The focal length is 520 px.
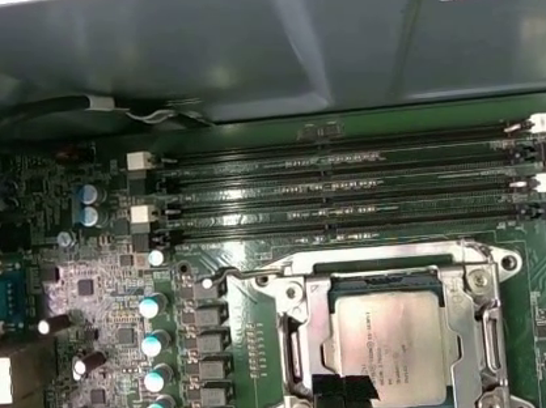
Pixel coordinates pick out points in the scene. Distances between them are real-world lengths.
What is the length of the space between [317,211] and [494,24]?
10.4 cm

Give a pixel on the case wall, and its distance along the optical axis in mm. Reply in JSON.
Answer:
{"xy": [278, 13], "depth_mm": 103}

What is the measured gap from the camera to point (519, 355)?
0.190 m

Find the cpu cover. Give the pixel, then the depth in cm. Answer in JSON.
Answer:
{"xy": [475, 310], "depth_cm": 18.8}

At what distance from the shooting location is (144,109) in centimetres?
18.9

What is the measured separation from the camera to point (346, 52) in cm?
12.9

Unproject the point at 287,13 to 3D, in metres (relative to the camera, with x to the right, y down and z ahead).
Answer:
(0.003, -0.039, 0.103)

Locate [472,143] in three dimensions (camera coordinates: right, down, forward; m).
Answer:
(0.074, -0.023, 0.189)

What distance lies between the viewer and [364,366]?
0.192m

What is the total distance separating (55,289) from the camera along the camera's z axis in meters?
0.223

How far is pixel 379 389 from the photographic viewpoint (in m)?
0.191

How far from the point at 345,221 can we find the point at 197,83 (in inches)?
3.07

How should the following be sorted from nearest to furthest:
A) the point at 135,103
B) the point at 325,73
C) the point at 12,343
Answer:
the point at 325,73 < the point at 135,103 < the point at 12,343

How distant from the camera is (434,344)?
0.188 meters

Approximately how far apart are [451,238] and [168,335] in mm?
117

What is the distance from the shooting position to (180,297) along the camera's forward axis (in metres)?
0.212

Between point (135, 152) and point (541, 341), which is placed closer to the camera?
point (541, 341)

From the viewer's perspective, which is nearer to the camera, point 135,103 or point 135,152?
point 135,103

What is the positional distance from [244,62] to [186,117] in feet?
0.239
